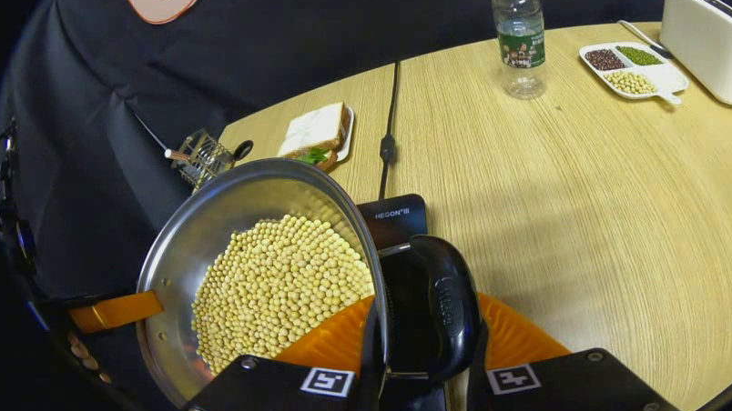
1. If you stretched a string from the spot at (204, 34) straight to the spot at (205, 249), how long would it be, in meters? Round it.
around 0.56 meters
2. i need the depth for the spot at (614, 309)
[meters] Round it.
around 0.16 meters
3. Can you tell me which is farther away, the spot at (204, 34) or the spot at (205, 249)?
the spot at (204, 34)
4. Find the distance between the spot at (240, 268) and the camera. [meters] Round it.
around 0.25 meters
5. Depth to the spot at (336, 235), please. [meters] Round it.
around 0.23 meters
